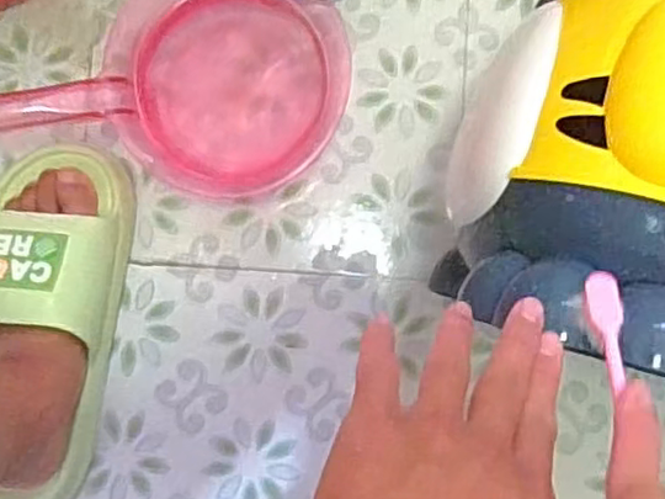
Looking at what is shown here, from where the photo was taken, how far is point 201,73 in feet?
1.980

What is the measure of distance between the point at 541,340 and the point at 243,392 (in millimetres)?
339

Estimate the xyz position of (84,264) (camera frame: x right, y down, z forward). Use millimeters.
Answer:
(-177, 10, 569)

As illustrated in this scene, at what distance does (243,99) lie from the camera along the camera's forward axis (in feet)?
2.002

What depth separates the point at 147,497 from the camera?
62.0 cm

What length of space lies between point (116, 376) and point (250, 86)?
0.806 ft

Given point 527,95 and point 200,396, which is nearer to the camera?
point 527,95

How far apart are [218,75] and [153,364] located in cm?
22.8

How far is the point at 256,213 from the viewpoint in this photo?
622 mm

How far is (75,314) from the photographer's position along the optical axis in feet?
1.846

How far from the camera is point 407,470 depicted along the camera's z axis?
0.238 meters

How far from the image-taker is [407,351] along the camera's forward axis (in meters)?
0.616

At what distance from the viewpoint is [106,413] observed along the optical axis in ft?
2.021

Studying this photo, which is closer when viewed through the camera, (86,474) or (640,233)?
(640,233)

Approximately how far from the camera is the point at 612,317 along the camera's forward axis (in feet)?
1.050

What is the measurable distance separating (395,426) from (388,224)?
0.380 m

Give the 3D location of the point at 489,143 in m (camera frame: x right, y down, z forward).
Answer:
(0.084, -0.057, 0.421)

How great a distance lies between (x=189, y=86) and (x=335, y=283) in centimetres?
19.0

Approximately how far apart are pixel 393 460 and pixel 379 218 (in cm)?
39.8

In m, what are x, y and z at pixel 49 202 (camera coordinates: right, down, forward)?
(-0.208, -0.035, 0.586)

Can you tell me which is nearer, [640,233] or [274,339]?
[640,233]
